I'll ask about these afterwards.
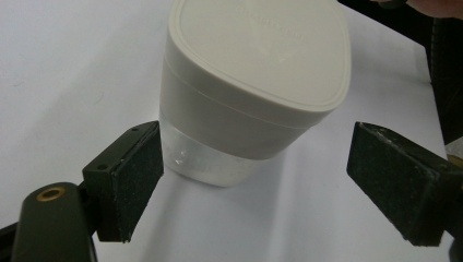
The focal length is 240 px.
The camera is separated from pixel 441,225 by 67 millimeters.
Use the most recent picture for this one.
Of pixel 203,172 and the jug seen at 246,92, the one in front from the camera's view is the jug seen at 246,92.
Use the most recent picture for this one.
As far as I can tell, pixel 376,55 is 316 millimeters from the camera.
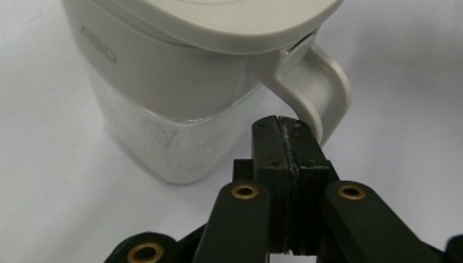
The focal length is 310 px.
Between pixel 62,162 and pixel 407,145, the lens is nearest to pixel 62,162.
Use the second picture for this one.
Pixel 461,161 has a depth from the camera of 204 millimeters.
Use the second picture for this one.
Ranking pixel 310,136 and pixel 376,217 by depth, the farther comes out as pixel 310,136.
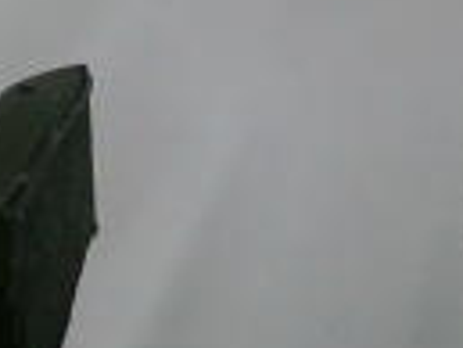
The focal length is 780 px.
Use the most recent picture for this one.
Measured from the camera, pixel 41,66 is 199 millimeters away.
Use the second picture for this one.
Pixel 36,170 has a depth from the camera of 160 millimeters.
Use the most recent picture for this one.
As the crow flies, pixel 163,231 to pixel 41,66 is 54 millimeters.
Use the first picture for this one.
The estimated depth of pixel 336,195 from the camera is 204 millimeters.
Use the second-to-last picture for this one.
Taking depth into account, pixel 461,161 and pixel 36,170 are 258 millimeters apart.
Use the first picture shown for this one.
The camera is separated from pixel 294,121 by 93 millimeters.
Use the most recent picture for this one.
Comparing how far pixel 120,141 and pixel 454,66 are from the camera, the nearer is pixel 120,141.
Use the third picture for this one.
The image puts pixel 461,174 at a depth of 214 millimeters.
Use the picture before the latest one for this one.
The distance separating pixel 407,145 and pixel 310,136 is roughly 139 millimeters.
